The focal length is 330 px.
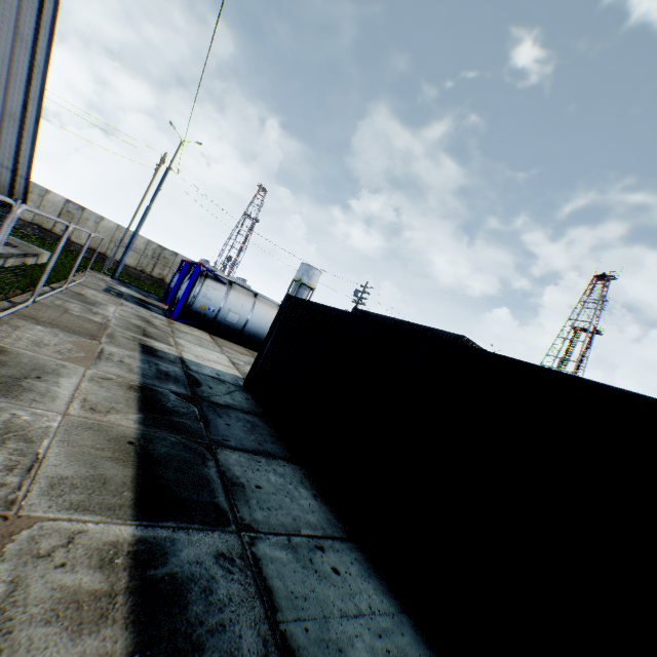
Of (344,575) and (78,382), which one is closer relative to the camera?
(344,575)

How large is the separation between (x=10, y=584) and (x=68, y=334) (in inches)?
250

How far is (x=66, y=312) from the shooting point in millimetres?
8617

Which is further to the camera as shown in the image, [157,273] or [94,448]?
[157,273]

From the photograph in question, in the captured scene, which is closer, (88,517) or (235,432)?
(88,517)

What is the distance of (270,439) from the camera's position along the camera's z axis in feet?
21.4

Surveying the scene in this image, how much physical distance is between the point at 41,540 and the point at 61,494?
558 mm

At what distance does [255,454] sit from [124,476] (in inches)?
90.3

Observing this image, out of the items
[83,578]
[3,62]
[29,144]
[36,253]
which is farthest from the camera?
[36,253]

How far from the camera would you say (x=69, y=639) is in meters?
1.97

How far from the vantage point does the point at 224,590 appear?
2.76 m

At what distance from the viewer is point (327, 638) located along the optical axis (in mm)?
2777

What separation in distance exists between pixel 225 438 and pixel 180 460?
4.23ft

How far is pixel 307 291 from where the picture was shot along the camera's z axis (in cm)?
5669

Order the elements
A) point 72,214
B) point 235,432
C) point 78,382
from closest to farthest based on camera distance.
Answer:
point 78,382, point 235,432, point 72,214

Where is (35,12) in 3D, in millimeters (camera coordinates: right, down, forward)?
(-8950, -9639, 10031)

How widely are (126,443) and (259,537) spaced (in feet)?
6.74

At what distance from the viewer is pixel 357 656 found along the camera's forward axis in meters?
2.74

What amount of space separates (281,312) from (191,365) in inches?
115

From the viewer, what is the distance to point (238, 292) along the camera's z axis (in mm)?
16938

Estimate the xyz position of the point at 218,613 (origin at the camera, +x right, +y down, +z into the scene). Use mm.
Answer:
(-855, 2207, 2545)

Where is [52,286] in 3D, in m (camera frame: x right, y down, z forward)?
(-9.06, -1.37, 10.80)

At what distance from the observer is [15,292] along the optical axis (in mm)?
8883
